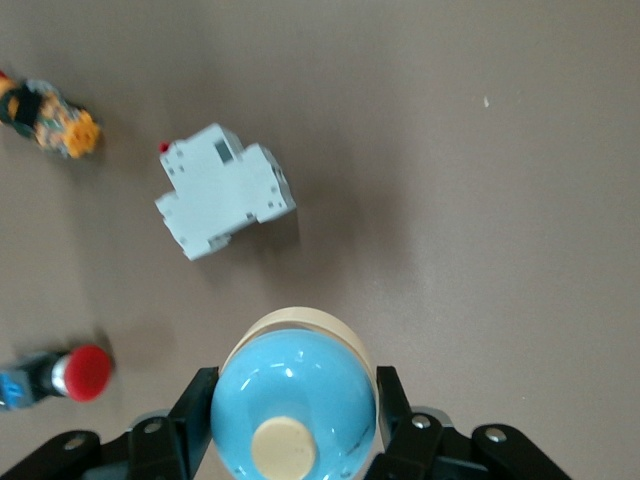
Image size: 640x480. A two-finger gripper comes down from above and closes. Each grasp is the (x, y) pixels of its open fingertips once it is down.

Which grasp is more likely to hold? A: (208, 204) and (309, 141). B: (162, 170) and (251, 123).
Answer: B

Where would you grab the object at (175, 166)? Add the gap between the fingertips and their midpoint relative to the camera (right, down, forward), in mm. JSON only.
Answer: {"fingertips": [[197, 130], [276, 234]], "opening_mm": 89, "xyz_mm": [-58, -40, 262]}

